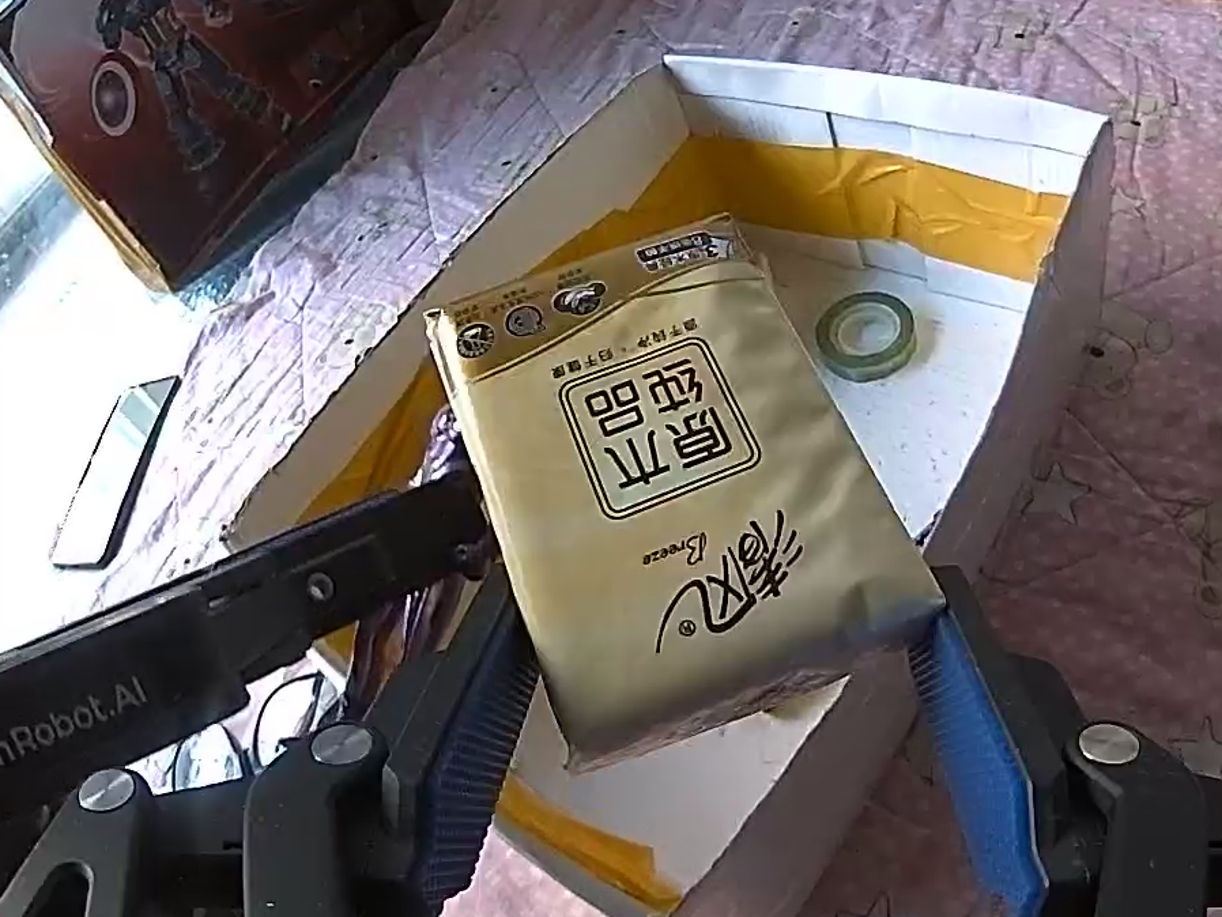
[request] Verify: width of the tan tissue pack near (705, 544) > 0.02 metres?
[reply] yes
